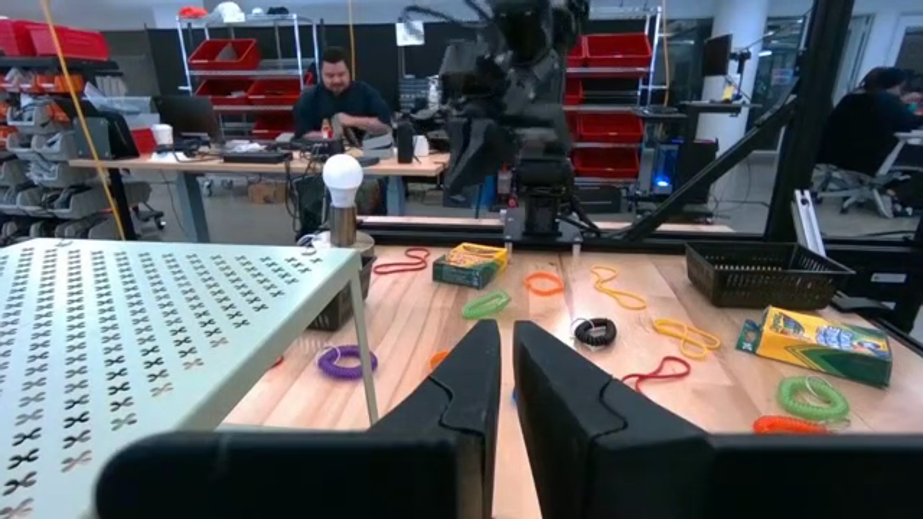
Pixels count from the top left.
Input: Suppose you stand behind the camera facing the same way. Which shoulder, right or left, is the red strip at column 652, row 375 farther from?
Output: left
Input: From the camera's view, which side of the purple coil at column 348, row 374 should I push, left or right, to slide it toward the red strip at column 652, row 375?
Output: left
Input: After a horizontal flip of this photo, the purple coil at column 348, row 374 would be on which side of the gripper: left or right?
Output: right
